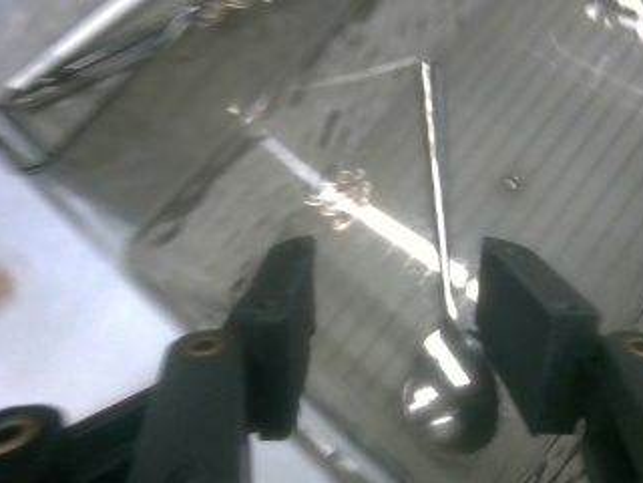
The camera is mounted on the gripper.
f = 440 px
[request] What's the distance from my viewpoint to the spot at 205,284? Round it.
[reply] 22 cm
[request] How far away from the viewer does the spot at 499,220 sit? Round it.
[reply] 20 cm
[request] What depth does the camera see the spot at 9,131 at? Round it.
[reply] 28 cm
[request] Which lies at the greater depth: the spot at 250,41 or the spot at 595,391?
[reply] The spot at 250,41
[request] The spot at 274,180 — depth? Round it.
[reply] 23 cm
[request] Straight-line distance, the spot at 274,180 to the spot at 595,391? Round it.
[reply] 19 cm
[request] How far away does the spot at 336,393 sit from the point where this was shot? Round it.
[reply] 19 cm
